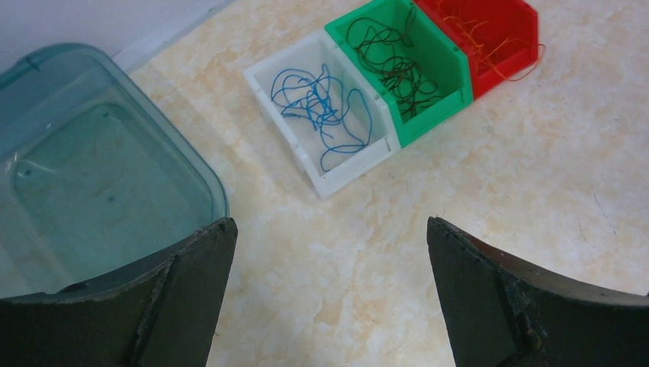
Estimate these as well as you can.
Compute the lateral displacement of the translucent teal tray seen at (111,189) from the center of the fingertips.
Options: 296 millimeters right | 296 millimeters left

296 millimeters left

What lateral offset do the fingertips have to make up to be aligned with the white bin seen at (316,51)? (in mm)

18 millimeters left

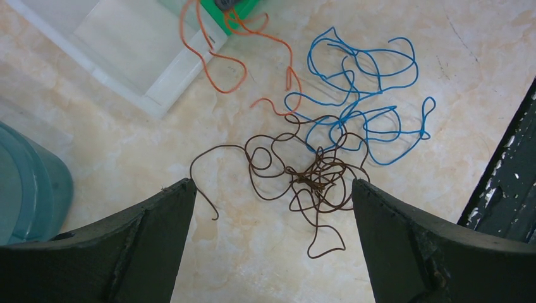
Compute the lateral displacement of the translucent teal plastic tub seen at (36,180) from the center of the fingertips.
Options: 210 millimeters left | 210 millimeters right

210 millimeters left

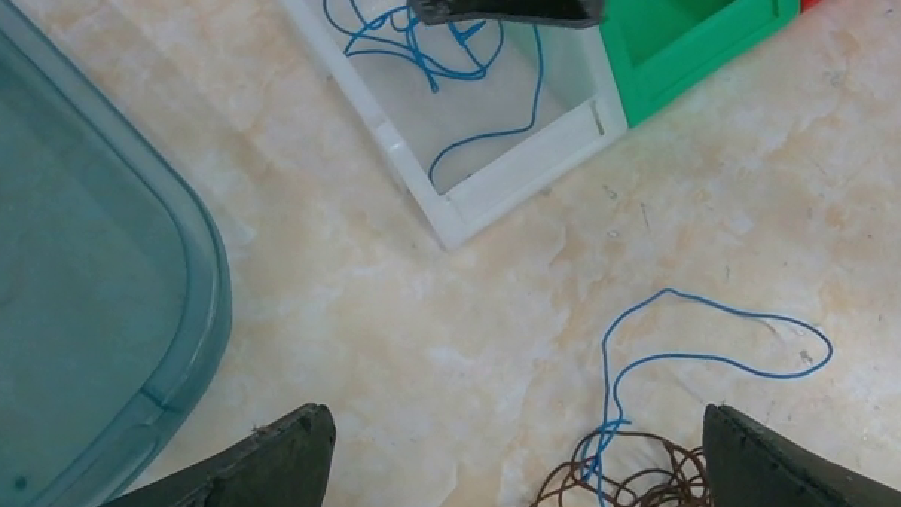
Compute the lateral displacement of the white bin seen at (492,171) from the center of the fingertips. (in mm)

12 millimeters left

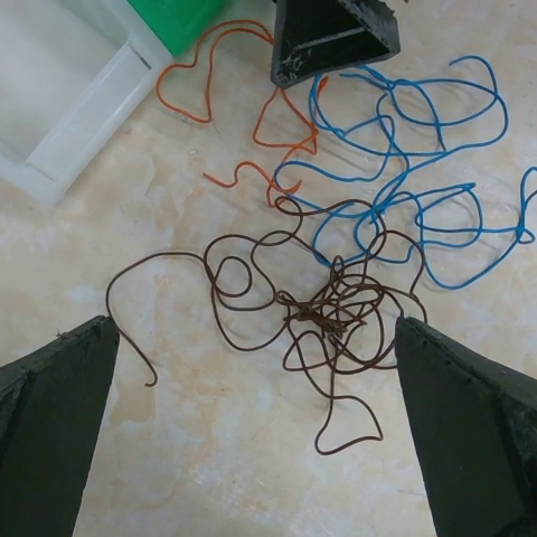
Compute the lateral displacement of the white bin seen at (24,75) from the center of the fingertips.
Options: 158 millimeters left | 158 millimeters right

158 millimeters left

